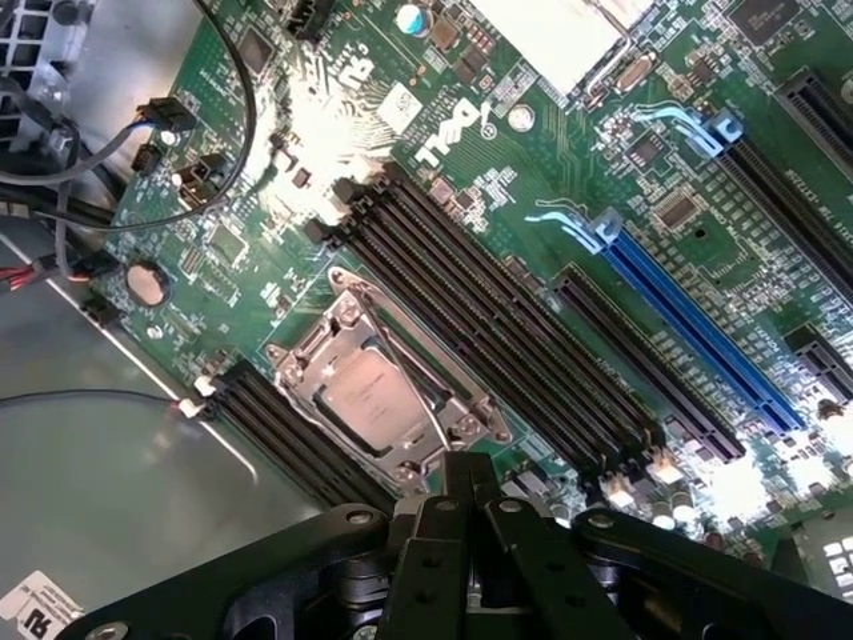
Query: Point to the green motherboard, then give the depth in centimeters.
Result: (x=267, y=267), 22.7 cm
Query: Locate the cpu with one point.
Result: (x=369, y=400)
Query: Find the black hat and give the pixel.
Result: Not in this picture.
